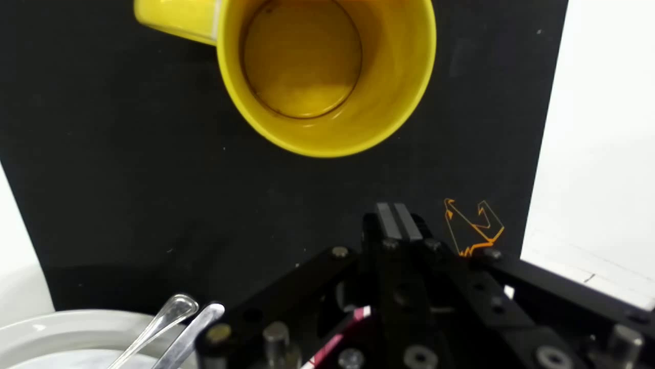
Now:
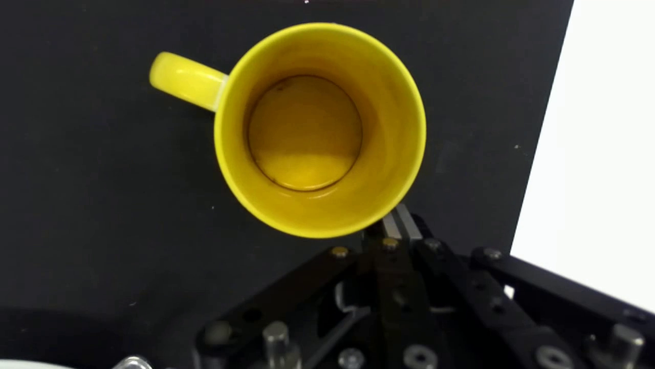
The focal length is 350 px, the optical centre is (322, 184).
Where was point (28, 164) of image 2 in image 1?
[40, 131]
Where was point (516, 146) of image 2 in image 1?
[538, 32]
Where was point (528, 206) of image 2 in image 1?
[557, 98]
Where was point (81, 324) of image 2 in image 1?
[128, 273]
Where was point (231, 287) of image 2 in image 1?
[257, 223]
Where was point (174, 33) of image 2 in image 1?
out of view
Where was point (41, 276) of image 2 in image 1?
[82, 235]
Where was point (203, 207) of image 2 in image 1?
[214, 149]
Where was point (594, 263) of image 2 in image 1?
[636, 150]
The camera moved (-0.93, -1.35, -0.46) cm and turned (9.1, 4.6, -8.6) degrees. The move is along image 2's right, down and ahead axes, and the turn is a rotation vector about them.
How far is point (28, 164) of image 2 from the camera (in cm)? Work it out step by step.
In image 1: (40, 131)
Lens distortion: small
With the camera's turn undone = (40, 131) rotated by (-9.1, -4.6, 8.6) degrees = (5, 139)
Parallax in y = 139 - 164 = -25 px
Pixels from centre = 139 - 184 = -45 px
Depth = (focal length * move down - pixels from centre * move ahead) / parallax = (350 * (-1.35) - (-45) * (-0.46)) / (-25) = (-472.5 - 20.7) / (-25) = -493.2 / (-25) = 19.7 cm
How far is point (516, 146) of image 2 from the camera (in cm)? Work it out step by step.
In image 1: (538, 32)
Lens distortion: small
With the camera's turn undone = (538, 32) rotated by (-9.1, -4.6, 8.6) degrees = (507, 128)
Parallax in y = 128 - 146 = -18 px
Pixels from centre = 128 - 184 = -56 px
Depth = (focal length * move down - pixels from centre * move ahead) / parallax = (350 * (-1.35) - (-56) * (-0.46)) / (-18) = (-472.5 - 25.76) / (-18) = -498.26 / (-18) = 27.7 cm
